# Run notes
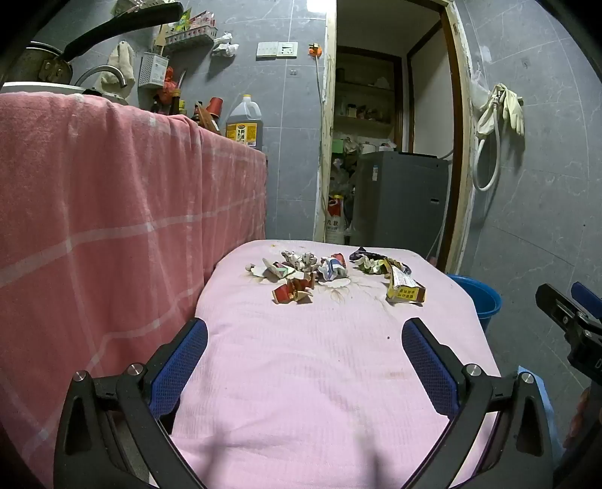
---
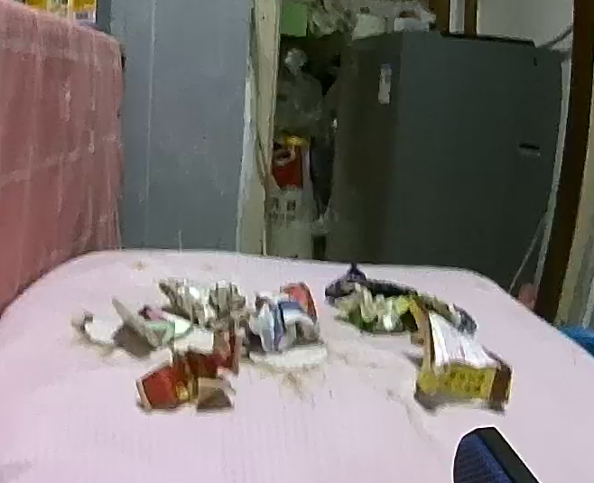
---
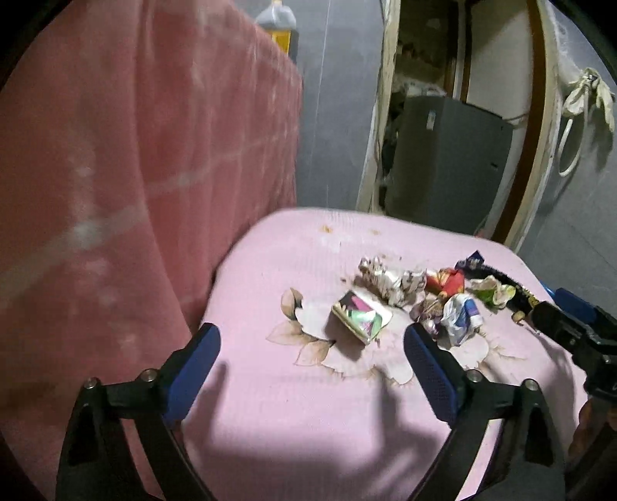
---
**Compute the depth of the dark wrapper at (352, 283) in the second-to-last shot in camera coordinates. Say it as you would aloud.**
four hundred sixty-four millimetres

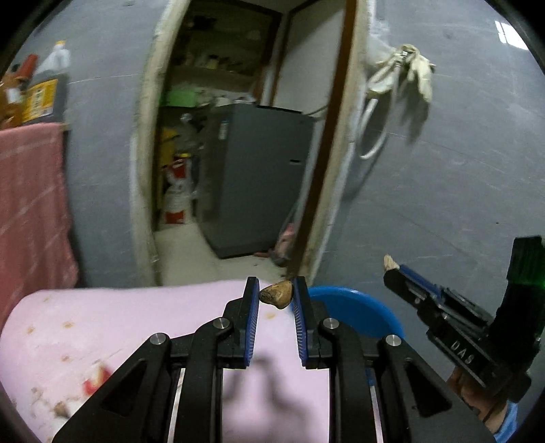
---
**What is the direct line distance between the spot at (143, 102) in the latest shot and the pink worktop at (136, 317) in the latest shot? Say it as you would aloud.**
five hundred nine millimetres

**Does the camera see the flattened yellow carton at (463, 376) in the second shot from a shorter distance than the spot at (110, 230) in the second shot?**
yep

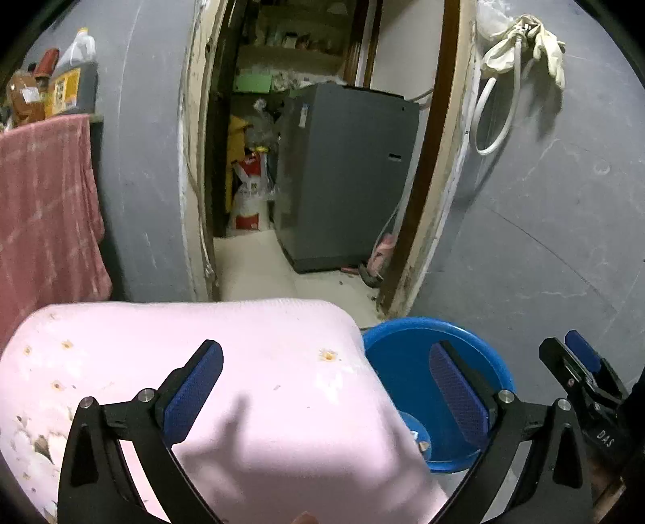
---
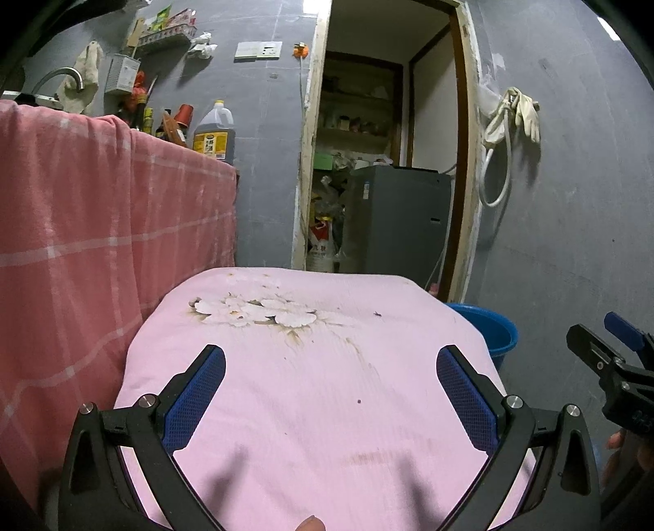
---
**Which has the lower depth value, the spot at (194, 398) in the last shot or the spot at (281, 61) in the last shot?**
the spot at (194, 398) in the last shot

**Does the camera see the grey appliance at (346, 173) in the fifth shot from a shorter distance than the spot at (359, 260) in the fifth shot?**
yep

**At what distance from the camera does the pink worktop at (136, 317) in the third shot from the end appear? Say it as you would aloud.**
two hundred two millimetres

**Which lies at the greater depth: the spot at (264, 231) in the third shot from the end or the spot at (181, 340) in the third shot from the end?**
the spot at (264, 231) in the third shot from the end

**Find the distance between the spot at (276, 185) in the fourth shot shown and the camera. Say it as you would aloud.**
one thousand one hundred thirty millimetres

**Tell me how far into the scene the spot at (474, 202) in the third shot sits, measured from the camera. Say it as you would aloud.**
one thousand twenty-one millimetres

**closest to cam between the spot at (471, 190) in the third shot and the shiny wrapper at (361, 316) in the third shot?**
the shiny wrapper at (361, 316) in the third shot

